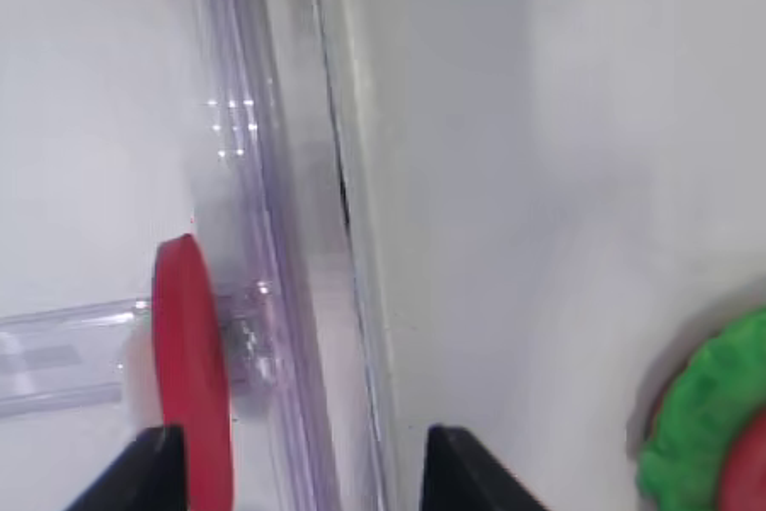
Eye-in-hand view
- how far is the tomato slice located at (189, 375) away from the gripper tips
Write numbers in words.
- Eighty-eight millimetres
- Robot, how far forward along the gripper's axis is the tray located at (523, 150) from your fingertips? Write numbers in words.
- One hundred sixty millimetres
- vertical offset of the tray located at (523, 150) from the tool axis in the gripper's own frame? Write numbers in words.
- Up seven millimetres
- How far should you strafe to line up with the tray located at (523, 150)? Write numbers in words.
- Right seventy-two millimetres
